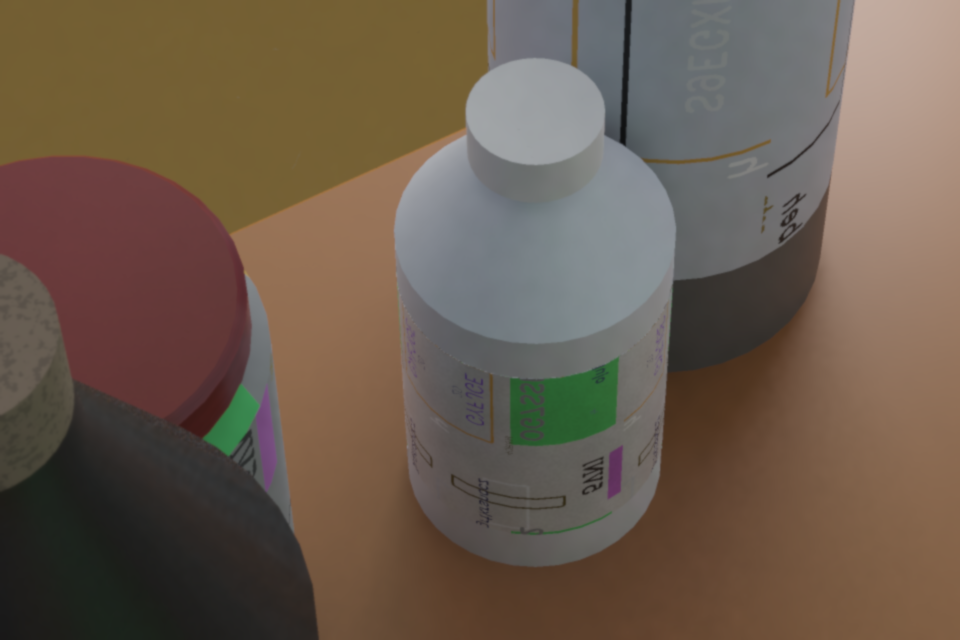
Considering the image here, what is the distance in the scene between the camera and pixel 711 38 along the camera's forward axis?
64.7 centimetres

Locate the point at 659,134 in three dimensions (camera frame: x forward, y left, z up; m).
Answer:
(0.673, -0.042, 0.043)

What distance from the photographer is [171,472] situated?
41.7 centimetres

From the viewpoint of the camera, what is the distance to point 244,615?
0.42 meters

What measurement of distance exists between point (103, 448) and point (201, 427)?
7.22 inches

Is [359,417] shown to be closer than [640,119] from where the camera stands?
No

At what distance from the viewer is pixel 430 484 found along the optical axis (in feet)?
2.33

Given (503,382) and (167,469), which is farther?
(503,382)

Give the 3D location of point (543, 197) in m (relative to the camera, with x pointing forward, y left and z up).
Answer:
(0.626, -0.014, 0.026)

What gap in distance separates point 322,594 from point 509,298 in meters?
0.11

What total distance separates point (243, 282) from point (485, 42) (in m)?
1.45

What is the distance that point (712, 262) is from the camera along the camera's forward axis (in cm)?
71.5

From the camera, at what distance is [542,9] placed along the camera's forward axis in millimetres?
658

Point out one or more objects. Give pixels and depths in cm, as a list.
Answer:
- bottle (534, 322): 63.9 cm

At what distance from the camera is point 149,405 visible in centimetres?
57.6

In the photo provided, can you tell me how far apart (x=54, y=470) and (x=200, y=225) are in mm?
219

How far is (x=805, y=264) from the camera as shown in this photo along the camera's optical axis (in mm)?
747

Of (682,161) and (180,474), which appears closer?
(180,474)
